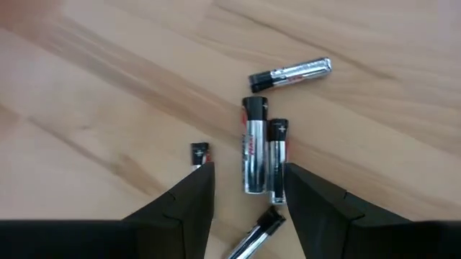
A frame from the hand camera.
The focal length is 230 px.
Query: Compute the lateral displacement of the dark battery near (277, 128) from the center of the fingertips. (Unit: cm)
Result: 1.3 centimetres to the right
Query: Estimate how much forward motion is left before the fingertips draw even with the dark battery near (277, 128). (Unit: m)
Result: 0.016 metres
